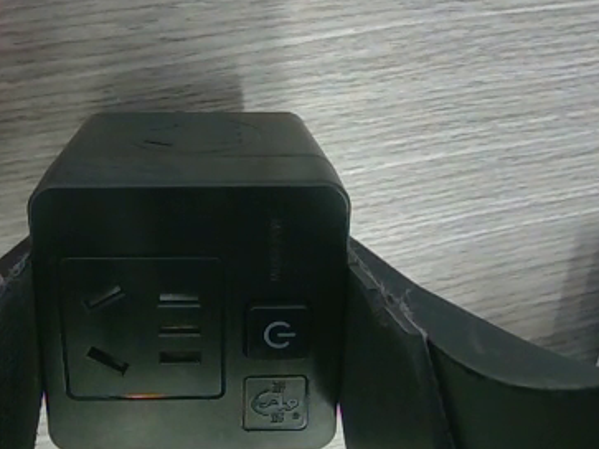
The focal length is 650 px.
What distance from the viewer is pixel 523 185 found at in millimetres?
233

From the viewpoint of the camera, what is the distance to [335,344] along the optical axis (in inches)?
5.04

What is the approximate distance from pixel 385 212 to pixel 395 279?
10.3cm

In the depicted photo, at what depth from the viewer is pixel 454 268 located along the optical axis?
0.769 ft

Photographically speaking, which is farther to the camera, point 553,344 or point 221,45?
point 553,344

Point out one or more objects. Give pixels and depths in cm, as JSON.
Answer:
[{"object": "power button", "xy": [278, 332], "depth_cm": 12.4}]

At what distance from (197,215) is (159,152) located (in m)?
0.023

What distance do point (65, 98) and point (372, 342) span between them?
4.47 inches

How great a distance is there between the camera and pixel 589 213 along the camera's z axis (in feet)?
0.806

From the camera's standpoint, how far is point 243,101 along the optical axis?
19.1cm

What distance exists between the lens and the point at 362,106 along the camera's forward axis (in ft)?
0.669

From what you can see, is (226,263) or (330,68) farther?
(330,68)

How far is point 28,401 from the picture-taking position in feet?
0.372

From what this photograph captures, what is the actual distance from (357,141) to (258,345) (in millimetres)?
99

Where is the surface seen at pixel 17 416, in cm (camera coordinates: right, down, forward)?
(-4.7, 3.2, 10.6)

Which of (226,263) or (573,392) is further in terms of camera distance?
(226,263)

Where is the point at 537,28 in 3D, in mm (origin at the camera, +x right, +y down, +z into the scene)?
(76, -63, 215)

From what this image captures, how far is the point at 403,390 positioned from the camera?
9.5cm
